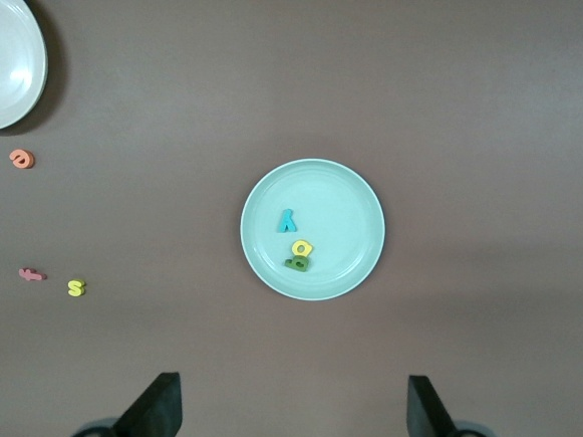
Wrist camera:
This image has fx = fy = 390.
1. How far ahead along the tool axis is the green plate at 341,201 from the TCP, in cm?
About 38.9 cm.
2. How far do the fingertips need to slide left or right to match up with the green plate at 341,201, in cm?
Close to 4.0 cm right.
3. What is the vertical displacement of the green plate at 341,201 from the gripper axis in the gripper's own frame, in cm?
Jog 7.3 cm up.
